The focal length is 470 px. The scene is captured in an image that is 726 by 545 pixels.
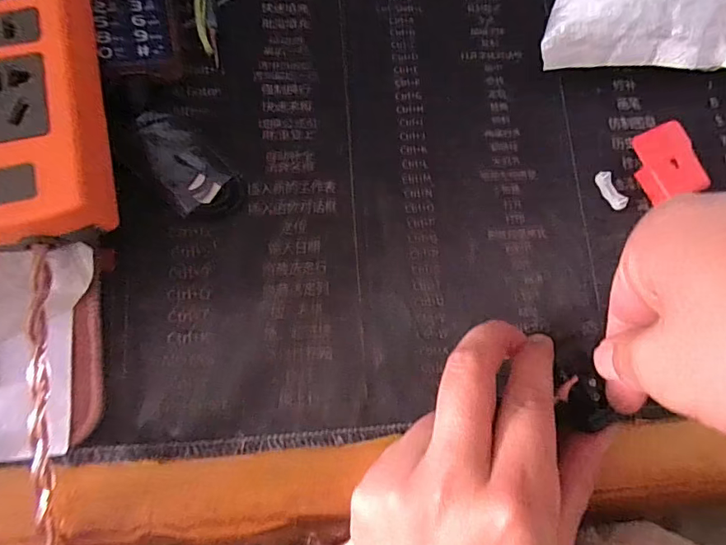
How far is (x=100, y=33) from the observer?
22.1 cm

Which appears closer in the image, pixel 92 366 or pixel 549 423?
pixel 549 423

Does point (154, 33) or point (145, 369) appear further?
point (154, 33)

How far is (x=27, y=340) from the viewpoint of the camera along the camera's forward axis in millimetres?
181

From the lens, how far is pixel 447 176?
24.3 centimetres

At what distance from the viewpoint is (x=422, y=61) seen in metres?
0.260

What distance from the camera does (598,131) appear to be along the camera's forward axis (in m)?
0.255

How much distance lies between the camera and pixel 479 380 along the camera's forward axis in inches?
6.89

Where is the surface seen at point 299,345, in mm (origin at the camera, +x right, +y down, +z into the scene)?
(-29, 34, 217)

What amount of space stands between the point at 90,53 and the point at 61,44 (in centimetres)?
1.9

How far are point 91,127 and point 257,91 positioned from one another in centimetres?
8.3

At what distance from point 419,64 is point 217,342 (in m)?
0.179

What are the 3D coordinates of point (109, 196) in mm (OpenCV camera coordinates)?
(-104, -31, 196)

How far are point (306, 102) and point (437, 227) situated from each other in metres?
0.094

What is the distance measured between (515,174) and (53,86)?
20.6 centimetres

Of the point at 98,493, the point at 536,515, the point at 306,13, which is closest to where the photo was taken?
the point at 536,515

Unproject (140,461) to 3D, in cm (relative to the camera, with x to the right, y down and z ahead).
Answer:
(-9.5, 8.1, 19.8)

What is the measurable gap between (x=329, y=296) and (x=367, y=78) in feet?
0.386

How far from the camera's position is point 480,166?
0.246 m

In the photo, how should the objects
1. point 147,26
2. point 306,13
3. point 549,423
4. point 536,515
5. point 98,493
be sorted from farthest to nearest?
1. point 306,13
2. point 147,26
3. point 98,493
4. point 549,423
5. point 536,515

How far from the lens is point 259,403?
21.0cm

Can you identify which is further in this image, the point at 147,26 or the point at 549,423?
the point at 147,26

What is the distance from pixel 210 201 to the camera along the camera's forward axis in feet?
0.739
